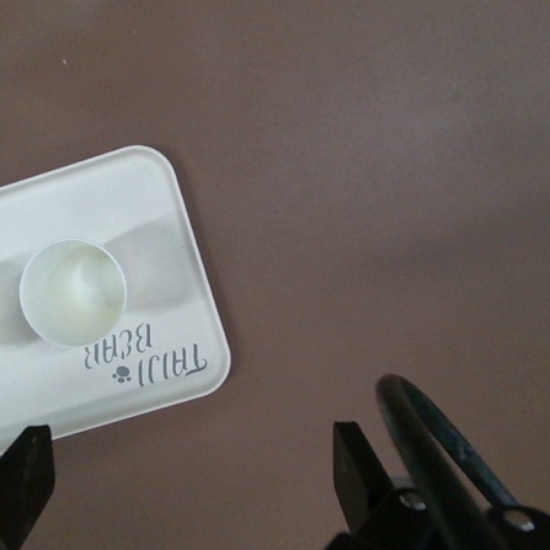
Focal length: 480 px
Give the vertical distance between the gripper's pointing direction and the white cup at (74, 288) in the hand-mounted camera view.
0.3 cm up
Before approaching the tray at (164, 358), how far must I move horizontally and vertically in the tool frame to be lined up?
3.8 cm left, 5.8 cm down
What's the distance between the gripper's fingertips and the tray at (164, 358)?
about 25.8 cm
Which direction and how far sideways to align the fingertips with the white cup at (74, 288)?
11.6 cm left
